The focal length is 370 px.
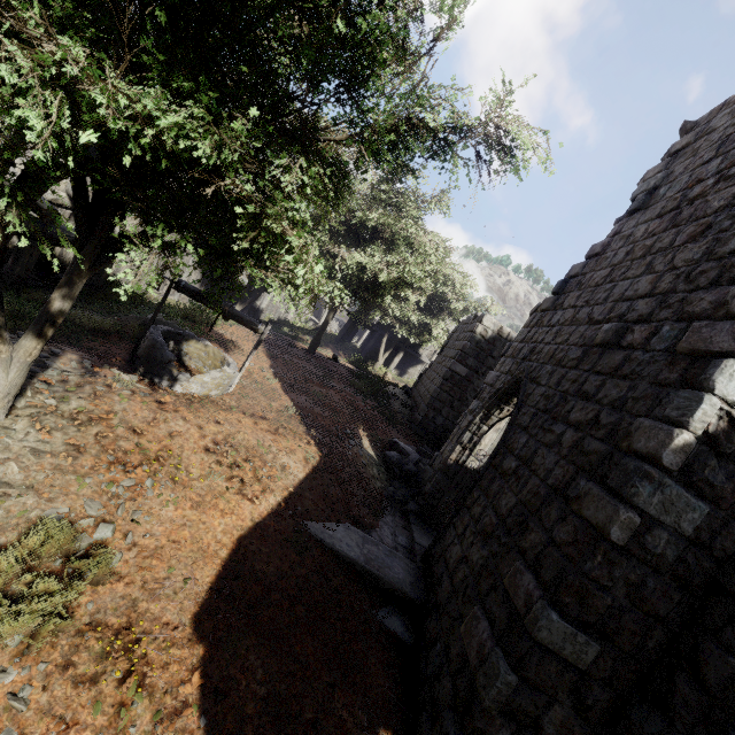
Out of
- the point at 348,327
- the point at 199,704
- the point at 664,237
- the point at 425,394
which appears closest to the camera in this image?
the point at 199,704

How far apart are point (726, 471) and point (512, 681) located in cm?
288

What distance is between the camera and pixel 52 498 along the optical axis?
13.4ft

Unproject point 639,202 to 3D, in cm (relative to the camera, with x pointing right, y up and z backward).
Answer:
(508, 308, -688)

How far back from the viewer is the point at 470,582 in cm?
508

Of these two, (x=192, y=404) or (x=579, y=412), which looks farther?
(x=192, y=404)

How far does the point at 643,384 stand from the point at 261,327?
22.8 ft

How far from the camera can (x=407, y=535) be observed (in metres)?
7.64

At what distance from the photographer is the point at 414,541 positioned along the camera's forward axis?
7.42 metres

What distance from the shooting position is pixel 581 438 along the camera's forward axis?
4676 mm

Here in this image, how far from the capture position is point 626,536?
3.44 m

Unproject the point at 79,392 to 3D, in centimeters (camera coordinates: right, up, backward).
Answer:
(-425, -36, -543)

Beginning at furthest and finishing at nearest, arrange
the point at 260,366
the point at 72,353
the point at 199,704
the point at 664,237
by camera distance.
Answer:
the point at 260,366, the point at 72,353, the point at 664,237, the point at 199,704

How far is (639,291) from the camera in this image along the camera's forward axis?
5.38 m

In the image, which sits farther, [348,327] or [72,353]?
[348,327]

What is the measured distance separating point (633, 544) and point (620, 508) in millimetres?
380

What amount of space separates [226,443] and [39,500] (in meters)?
2.47

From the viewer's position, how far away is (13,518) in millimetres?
3746

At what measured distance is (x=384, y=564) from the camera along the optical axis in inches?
240

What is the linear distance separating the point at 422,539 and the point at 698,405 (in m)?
5.68

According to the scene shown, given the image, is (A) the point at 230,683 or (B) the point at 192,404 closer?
(A) the point at 230,683

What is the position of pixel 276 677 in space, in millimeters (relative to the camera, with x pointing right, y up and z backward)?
(-948, -3214, -3816)

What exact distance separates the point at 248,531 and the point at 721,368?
572 cm
